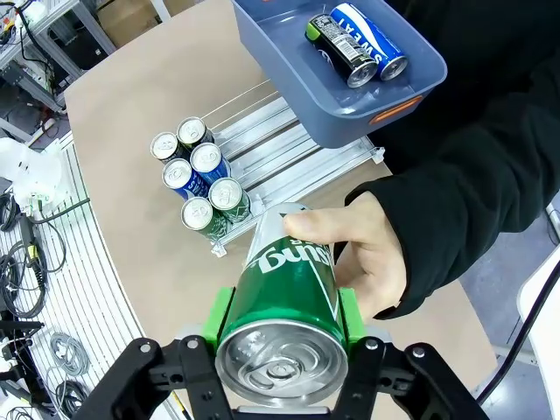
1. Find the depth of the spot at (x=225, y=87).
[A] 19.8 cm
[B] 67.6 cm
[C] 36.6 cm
B
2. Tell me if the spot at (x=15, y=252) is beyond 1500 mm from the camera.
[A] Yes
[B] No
B
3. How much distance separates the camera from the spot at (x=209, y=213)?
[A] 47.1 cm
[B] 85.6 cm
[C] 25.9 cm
A
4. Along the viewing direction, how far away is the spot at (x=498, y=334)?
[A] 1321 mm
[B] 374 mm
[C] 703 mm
A
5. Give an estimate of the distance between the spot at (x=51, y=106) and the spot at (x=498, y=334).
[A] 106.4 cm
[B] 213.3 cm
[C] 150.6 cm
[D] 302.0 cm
D
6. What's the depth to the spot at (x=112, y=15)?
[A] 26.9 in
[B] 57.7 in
B
